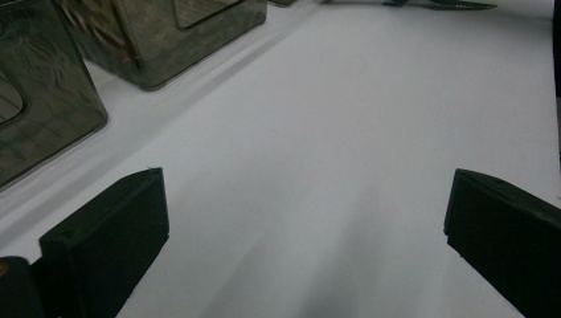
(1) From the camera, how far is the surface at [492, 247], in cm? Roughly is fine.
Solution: 7 cm
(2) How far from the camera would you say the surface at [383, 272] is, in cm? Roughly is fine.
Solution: 13 cm
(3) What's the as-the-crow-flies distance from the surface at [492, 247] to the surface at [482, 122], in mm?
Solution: 179 mm
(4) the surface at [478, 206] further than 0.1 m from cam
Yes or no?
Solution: no
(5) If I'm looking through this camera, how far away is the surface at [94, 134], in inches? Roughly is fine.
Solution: 7 in
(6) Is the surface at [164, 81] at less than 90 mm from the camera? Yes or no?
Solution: no
